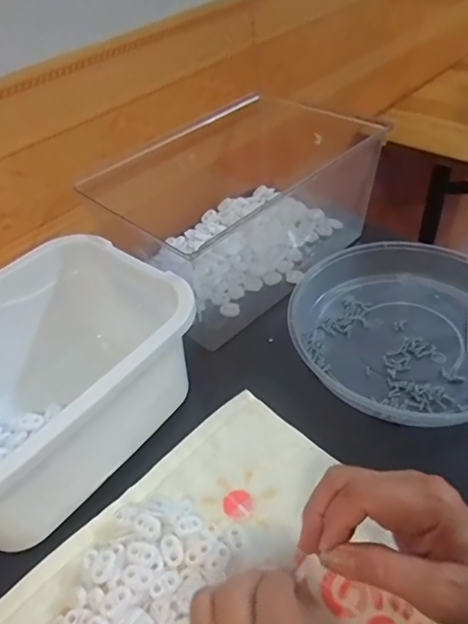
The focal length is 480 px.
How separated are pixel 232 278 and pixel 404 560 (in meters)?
0.377

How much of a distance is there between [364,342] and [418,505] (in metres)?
0.251

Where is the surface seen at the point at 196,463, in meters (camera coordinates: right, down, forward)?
(-0.032, 0.130, 0.413)

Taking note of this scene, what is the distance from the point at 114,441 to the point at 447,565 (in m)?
0.290

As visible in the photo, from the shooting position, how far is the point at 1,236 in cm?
50.0

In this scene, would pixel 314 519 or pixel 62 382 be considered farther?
pixel 62 382

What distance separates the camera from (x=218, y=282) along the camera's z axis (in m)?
0.575

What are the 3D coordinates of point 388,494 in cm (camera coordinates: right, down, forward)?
(8.4, 10.0, 26.2)

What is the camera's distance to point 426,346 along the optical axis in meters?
0.482

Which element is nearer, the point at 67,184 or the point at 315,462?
the point at 315,462

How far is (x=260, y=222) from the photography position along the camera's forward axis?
63.7 centimetres

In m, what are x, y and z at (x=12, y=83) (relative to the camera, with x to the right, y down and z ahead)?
(-0.199, -0.206, 0.432)

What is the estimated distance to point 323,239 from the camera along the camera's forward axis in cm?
63.1

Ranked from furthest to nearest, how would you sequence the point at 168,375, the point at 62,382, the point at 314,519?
the point at 62,382
the point at 168,375
the point at 314,519

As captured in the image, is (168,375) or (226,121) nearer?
(168,375)

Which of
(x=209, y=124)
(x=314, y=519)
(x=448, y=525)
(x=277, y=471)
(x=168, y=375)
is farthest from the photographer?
(x=209, y=124)

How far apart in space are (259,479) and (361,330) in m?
0.197

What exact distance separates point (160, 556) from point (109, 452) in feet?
0.384

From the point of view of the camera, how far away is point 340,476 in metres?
0.290

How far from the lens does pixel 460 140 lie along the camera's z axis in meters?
0.839

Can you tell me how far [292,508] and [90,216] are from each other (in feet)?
1.258

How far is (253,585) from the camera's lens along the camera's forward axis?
0.874ft

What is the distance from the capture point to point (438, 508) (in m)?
0.255
